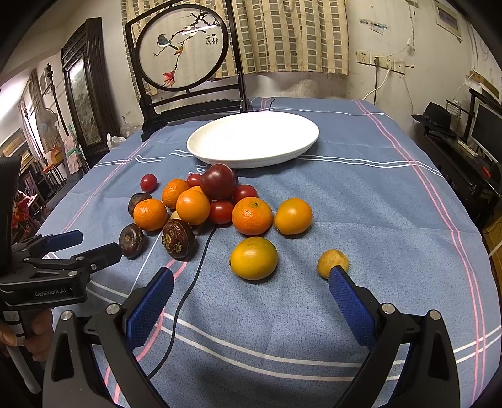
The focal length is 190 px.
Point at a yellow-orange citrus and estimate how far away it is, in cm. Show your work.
Location: (254, 258)
Opposite edges: (237, 276), (271, 242)
Span in pixels = √((271 − 237)² + (276 − 242)²) = 48 px
Physical span ≈ 4.0 cm
Depth = focal length × physical span / span in pixels = 190 × 4.0 / 48 = 15.8 cm
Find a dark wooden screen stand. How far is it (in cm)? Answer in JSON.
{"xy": [185, 63], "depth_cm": 41.4}
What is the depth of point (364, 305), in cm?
6.8
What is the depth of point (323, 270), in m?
0.15
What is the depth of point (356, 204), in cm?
22.0
